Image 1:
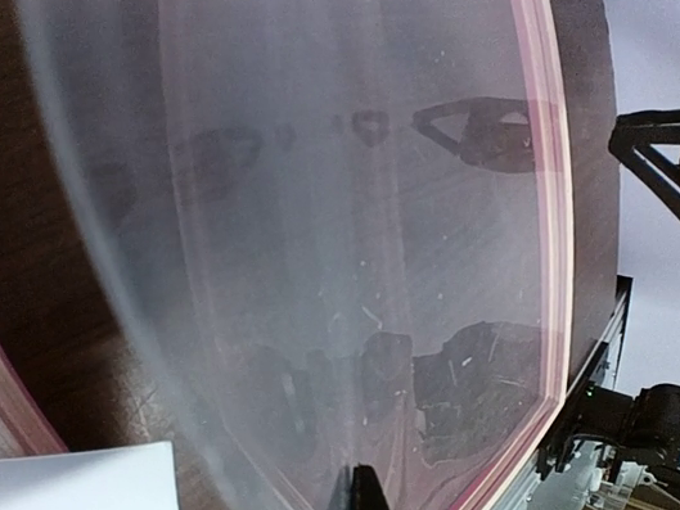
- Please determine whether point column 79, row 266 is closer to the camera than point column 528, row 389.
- Yes
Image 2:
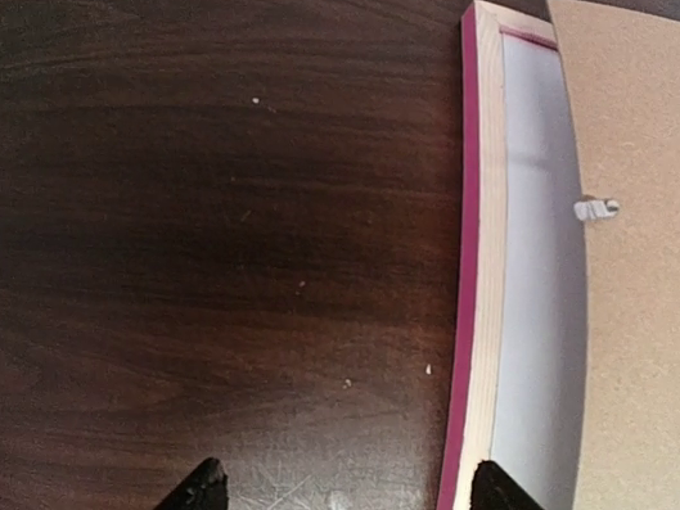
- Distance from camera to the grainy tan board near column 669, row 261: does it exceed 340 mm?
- No
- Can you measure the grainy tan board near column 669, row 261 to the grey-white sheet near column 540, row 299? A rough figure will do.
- 72 mm
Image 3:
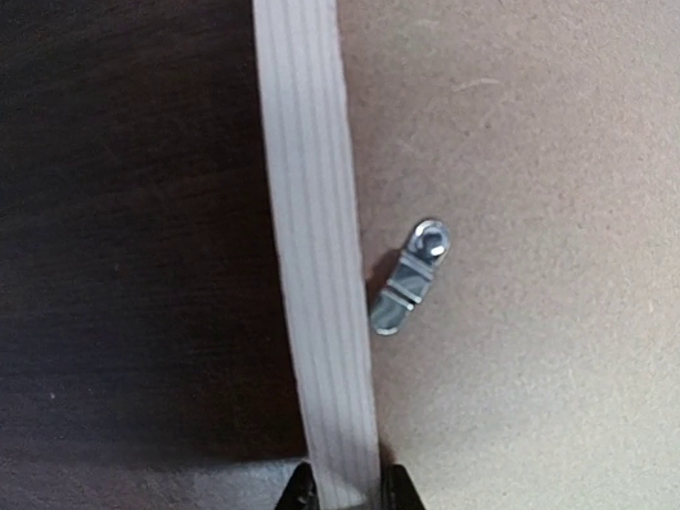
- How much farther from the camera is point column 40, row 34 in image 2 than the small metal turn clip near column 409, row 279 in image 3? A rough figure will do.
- 97 mm
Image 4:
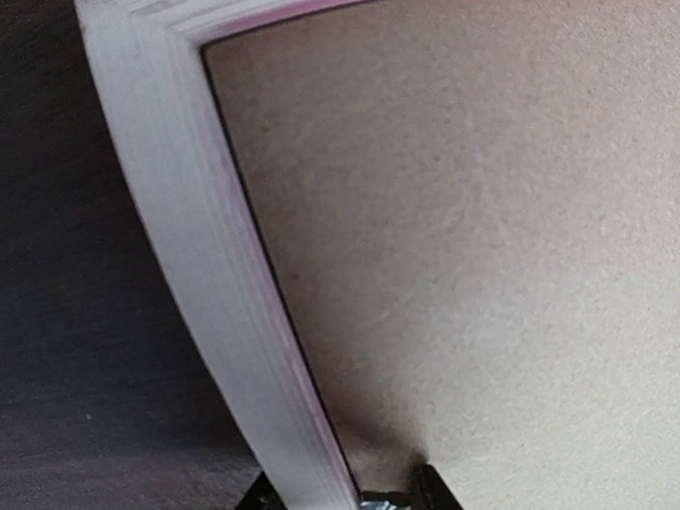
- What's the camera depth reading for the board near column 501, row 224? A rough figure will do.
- 74 mm
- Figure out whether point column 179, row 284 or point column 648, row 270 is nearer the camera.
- Point column 179, row 284
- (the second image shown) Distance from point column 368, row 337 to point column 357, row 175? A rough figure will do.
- 75 mm
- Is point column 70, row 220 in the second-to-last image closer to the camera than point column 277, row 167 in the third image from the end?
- Yes
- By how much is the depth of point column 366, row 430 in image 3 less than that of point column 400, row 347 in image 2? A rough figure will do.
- 111 mm
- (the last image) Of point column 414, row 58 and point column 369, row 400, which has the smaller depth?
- Point column 414, row 58
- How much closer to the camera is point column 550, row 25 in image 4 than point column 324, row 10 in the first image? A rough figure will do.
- 74 mm
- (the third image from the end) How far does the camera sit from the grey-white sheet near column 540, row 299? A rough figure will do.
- 207 mm
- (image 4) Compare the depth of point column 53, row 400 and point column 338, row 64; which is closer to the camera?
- Point column 338, row 64
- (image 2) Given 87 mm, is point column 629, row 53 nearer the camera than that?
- No
